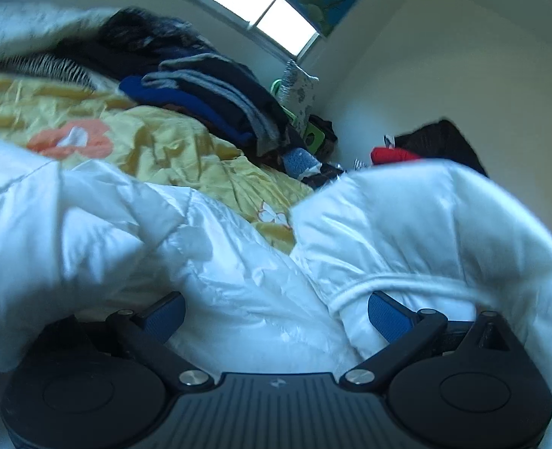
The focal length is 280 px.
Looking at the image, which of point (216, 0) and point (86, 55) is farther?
point (216, 0)

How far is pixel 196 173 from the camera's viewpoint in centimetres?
29.6

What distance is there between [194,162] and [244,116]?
14.0 centimetres

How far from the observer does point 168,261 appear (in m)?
0.132

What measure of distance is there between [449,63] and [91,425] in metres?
2.638

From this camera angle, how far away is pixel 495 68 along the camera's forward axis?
1.490 meters

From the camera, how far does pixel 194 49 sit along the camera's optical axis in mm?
534

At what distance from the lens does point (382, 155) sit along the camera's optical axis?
1.549 meters

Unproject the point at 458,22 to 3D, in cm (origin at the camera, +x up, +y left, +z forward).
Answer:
(183.0, -164.5, 166.4)

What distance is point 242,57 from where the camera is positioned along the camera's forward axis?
173.4 centimetres

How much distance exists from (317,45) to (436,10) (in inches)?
52.50

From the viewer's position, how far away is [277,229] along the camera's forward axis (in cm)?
29.8

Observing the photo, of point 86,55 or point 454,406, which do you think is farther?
point 86,55

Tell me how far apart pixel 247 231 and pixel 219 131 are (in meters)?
0.264

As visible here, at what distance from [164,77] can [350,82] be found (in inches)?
93.19

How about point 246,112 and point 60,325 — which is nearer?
point 60,325

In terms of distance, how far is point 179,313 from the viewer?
0.116 m

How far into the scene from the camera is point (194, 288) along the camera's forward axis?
135 mm

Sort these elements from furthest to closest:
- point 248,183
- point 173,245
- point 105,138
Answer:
point 248,183, point 105,138, point 173,245

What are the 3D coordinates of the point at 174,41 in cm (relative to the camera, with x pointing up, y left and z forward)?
(41.1, 22.8, 51.6)

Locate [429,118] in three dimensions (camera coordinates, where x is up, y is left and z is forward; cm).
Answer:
(81.9, -117.6, 184.9)

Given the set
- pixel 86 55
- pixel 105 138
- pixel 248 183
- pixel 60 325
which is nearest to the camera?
pixel 60 325

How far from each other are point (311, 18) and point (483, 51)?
4.794ft
